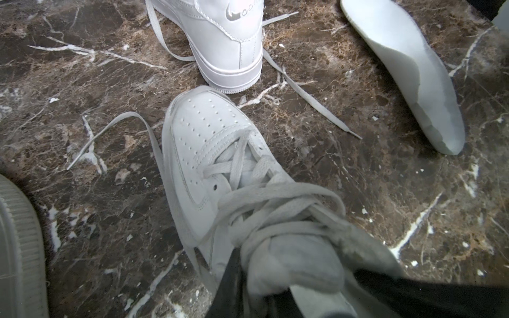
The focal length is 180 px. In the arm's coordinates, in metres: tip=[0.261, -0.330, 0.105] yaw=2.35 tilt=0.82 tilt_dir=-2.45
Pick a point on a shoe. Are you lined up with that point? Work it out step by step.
Shoe: pixel (203, 137)
Going straight down, the gripper lands at: (250, 255)
Error right in the image ≈ -0.034 m
Error up in the image ≈ 0.075 m
Image right, in the arm's axes = (cos(yaw), sin(yaw)) = (cos(2.35), sin(2.35)) = (-0.703, 0.711)
Image up, in the arm's axes = (-sin(yaw), cos(yaw)) = (-0.711, -0.703)
Move = error right · image right + error up · image up = -0.034 · (-0.703, 0.711) + 0.075 · (-0.711, -0.703) = (-0.029, -0.077) m
Target = tip + move = (0.261, -0.330) + (-0.029, -0.077) = (0.232, -0.407) m
Distance to move = √((-0.029)² + (-0.077)²) = 0.082 m
Lined up (within 0.02 m)? 0.082 ≥ 0.02, so no
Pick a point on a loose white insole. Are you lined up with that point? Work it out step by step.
Loose white insole: pixel (399, 69)
Going straight down, the gripper lands at: (250, 255)
Error right in the image ≈ 0.194 m
Error up in the image ≈ 0.186 m
Image right, in the arm's axes = (cos(yaw), sin(yaw)) = (cos(2.35), sin(2.35)) = (-0.703, 0.711)
Image up, in the arm's axes = (-sin(yaw), cos(yaw)) = (-0.711, -0.703)
Move = error right · image right + error up · image up = 0.194 · (-0.703, 0.711) + 0.186 · (-0.711, -0.703) = (-0.269, 0.007) m
Target = tip + move = (0.261, -0.330) + (-0.269, 0.007) = (-0.008, -0.323) m
Distance to move = √((-0.269)² + 0.007²) = 0.269 m
Lined up (within 0.02 m)? 0.269 ≥ 0.02, so no
